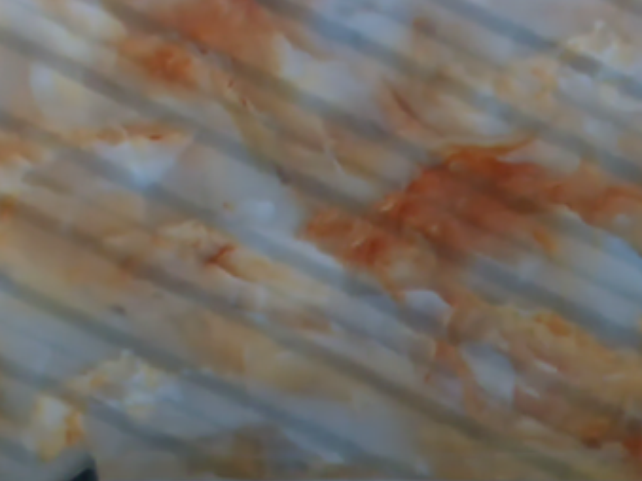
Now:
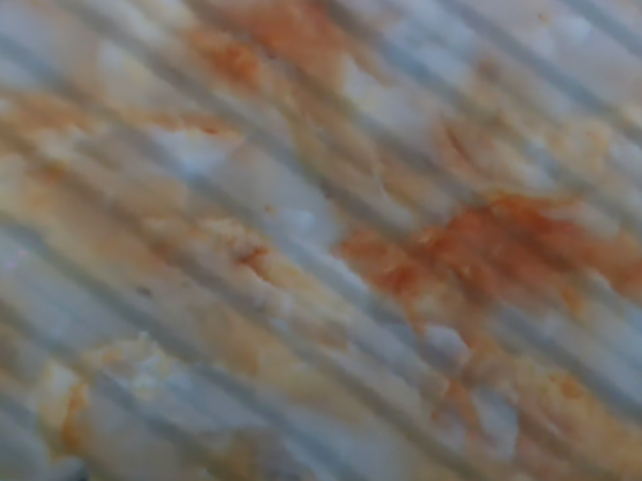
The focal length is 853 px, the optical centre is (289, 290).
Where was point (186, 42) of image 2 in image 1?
[116, 52]
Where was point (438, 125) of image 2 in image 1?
[382, 91]
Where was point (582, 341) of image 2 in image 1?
[562, 279]
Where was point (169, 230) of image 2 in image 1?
[132, 243]
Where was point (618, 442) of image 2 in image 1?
[615, 372]
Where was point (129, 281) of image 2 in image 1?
[102, 301]
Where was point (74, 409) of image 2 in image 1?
[72, 439]
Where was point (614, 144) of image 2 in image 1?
[561, 75]
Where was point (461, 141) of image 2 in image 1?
[406, 100]
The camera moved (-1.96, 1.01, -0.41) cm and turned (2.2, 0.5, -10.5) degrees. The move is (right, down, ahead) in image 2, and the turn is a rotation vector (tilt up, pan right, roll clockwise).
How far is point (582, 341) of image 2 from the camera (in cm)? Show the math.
In image 1: (562, 279)
Lens distortion: small
Without the rotation = (562, 279) rotated by (-2.2, -0.5, 10.5) degrees = (549, 361)
Disparity in x = 549 - 582 = -33 px
Pixels from centre = 549 - 289 = 260 px
Depth = (focal length × move right - pixels from centre × move ahead) / disparity = (853 × (-1.96) - 260 × (-0.41)) / (-33) = (-1671.88 - (-106.6)) / (-33) = -1565.28 / (-33) = 47.4 cm
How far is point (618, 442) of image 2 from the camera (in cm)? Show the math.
In image 1: (615, 372)
Lens distortion: small
Without the rotation = (615, 372) rotated by (-2.2, -0.5, 10.5) degrees = (585, 462)
Disparity in x = 585 - 618 = -33 px
Pixels from centre = 585 - 289 = 296 px
Depth = (focal length × move right - pixels from centre × move ahead) / disparity = (853 × (-1.96) - 296 × (-0.41)) / (-33) = (-1671.88 - (-121.36)) / (-33) = -1550.52 / (-33) = 47.0 cm
